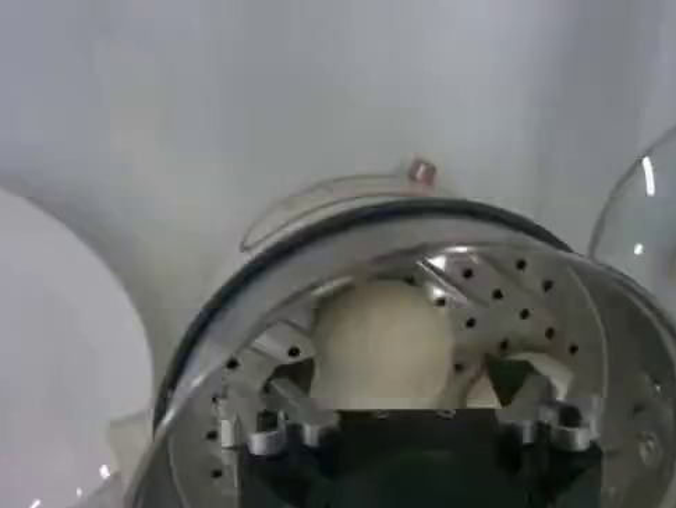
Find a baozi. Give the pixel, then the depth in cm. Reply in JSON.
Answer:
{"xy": [381, 338], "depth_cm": 21.6}

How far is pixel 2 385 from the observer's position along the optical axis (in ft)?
1.268

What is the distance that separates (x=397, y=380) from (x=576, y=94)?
31.8cm

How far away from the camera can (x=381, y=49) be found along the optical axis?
0.350 meters

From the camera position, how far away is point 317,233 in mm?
225

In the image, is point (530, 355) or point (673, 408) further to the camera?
point (530, 355)

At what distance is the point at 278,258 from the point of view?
0.226 metres

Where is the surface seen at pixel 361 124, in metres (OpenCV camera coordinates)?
(0.020, -0.103, 0.366)

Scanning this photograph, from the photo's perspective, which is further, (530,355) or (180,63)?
(180,63)

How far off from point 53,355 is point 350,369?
0.283 meters

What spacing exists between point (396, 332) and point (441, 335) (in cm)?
2.6

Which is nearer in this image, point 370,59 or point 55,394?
point 370,59

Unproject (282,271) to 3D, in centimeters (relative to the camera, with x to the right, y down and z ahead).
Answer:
(-2.5, 0.8, 21.3)

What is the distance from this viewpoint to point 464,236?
0.180 meters

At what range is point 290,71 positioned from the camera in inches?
13.65

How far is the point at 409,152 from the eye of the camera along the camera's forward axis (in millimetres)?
378

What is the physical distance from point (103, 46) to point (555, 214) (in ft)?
1.283

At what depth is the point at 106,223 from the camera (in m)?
0.363
